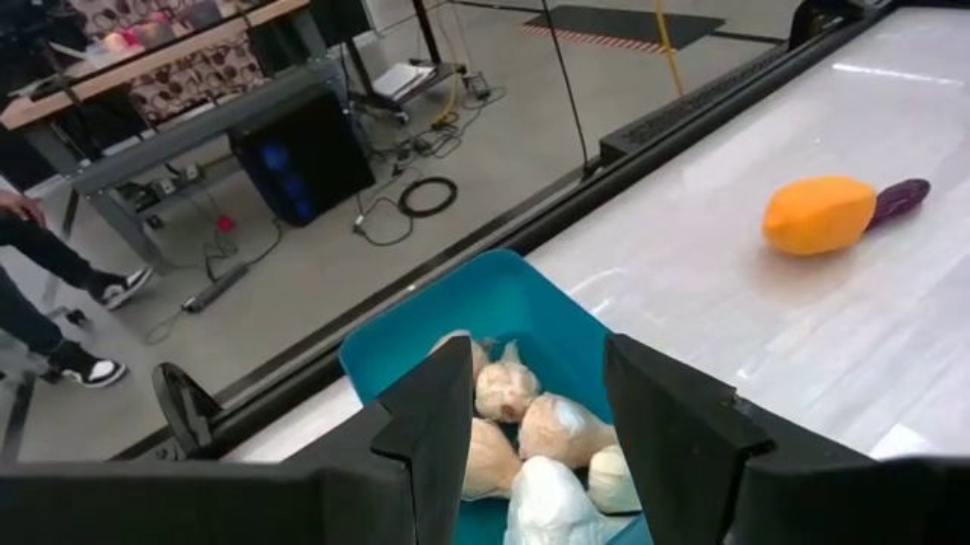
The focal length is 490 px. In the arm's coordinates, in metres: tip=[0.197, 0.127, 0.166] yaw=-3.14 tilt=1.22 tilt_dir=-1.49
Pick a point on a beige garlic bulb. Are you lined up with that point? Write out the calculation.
Beige garlic bulb: at (493, 464)
Going straight down, the gripper lands: below the picture
Offset right in the picture ≈ -0.041 m
Offset up in the picture ≈ 0.061 m
Picture right, in the arm's axes = (cos(yaw), sin(yaw)) = (cos(-3.14), sin(-3.14)) = (-1.000, -0.002)
Picture up, in the arm's axes = (-sin(yaw), cos(yaw)) = (0.002, -1.000)
Move = offset right × picture right + offset up × picture up = -0.041 × (-1.000, -0.002) + 0.061 × (0.002, -1.000) = (0.041, -0.061) m
Target = tip + move = (0.197, 0.127) + (0.041, -0.061) = (0.238, 0.066) m
Length of the move = √(0.041² + (-0.061)²) = 0.073 m
Lined up (within 0.02 m)? 0.073 ≥ 0.02, so no
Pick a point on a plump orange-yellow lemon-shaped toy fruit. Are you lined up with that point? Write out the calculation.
Plump orange-yellow lemon-shaped toy fruit: at (820, 211)
Going straight down, the gripper lands: below the picture
Offset right in the picture ≈ 0.179 m
Offset up in the picture ≈ 0.194 m
Picture right, in the arm's axes = (cos(yaw), sin(yaw)) = (cos(-3.14), sin(-3.14)) = (-1.000, -0.002)
Picture up, in the arm's axes = (-sin(yaw), cos(yaw)) = (0.002, -1.000)
Move = offset right × picture right + offset up × picture up = 0.179 × (-1.000, -0.002) + 0.194 × (0.002, -1.000) = (-0.179, -0.194) m
Target = tip + move = (0.197, 0.127) + (-0.179, -0.194) = (0.018, -0.067) m
Length of the move = √((-0.179)² + (-0.194)²) = 0.264 m
Lined up (within 0.02 m)? 0.264 ≥ 0.02, so no
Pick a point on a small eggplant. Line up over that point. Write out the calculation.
Small eggplant: at (901, 197)
Going straight down, the gripper lands: below the picture
Offset right in the picture ≈ 0.251 m
Offset up in the picture ≈ 0.223 m
Picture right, in the arm's axes = (cos(yaw), sin(yaw)) = (cos(-3.14), sin(-3.14)) = (-1.000, -0.002)
Picture up, in the arm's axes = (-sin(yaw), cos(yaw)) = (0.002, -1.000)
Move = offset right × picture right + offset up × picture up = 0.251 × (-1.000, -0.002) + 0.223 × (0.002, -1.000) = (-0.251, -0.224) m
Target = tip + move = (0.197, 0.127) + (-0.251, -0.224) = (-0.054, -0.097) m
Length of the move = √((-0.251)² + (-0.224)²) = 0.336 m
Lined up before the move (within 0.02 m)? 0.336 ≥ 0.02, so no
